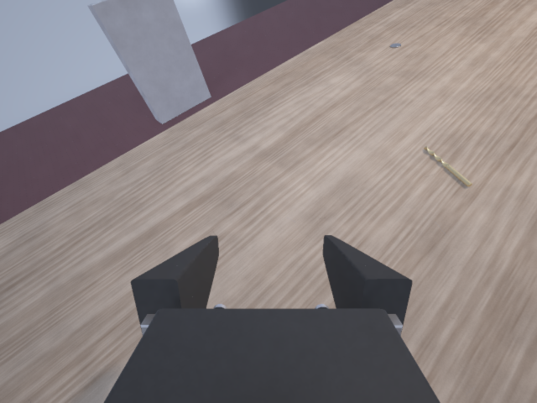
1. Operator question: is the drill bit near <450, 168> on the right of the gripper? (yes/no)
yes
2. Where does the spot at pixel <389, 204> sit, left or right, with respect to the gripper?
right
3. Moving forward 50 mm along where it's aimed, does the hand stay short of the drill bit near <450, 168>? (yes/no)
yes
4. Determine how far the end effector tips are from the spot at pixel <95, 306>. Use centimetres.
Estimated at 21.4 cm.
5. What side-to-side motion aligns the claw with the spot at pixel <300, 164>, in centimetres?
Probably 4.0 cm to the right.
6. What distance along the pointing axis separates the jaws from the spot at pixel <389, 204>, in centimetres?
10.5 cm from the fingertips.
